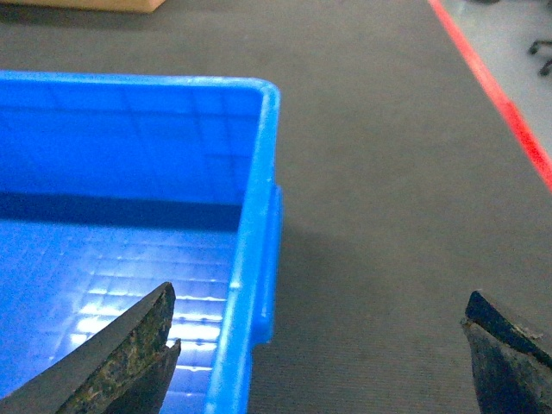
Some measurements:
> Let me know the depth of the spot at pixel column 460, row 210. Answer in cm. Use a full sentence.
In this image, the depth of the spot at pixel column 460, row 210 is roughly 44.9 centimeters.
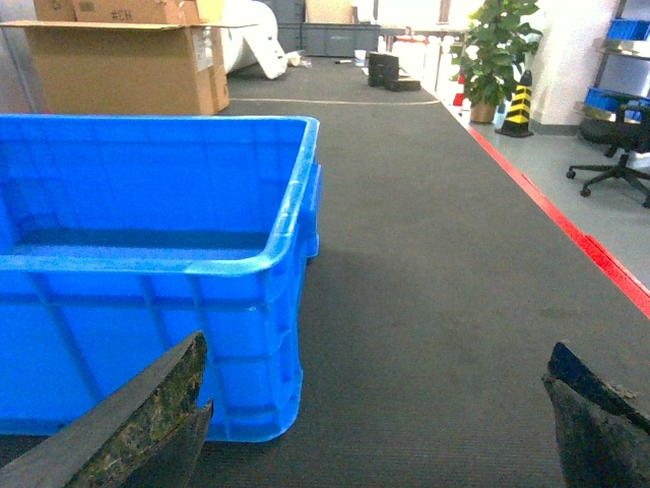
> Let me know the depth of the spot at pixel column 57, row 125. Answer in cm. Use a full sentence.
In this image, the depth of the spot at pixel column 57, row 125 is roughly 49.7 centimeters.
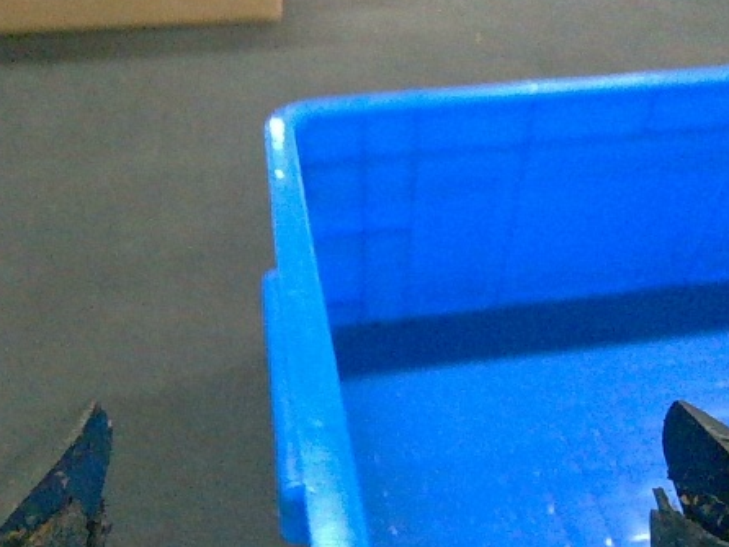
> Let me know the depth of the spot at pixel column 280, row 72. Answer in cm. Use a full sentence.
In this image, the depth of the spot at pixel column 280, row 72 is roughly 82.2 centimeters.
